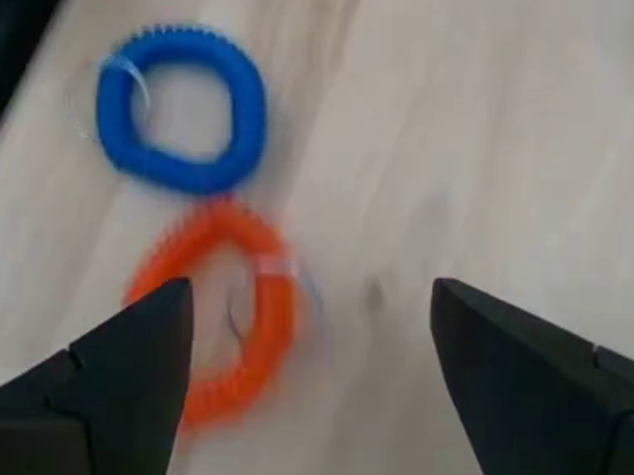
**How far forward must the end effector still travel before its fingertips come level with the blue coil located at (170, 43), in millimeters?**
69

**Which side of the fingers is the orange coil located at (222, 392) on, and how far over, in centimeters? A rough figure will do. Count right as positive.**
-2

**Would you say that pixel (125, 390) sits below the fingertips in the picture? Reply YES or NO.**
YES

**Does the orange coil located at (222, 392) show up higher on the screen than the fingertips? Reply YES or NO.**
NO

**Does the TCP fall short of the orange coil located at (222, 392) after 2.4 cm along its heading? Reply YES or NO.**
NO

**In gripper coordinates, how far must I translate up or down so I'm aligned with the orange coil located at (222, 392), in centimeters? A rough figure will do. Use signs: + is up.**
-3

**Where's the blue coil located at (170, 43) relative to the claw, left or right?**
left

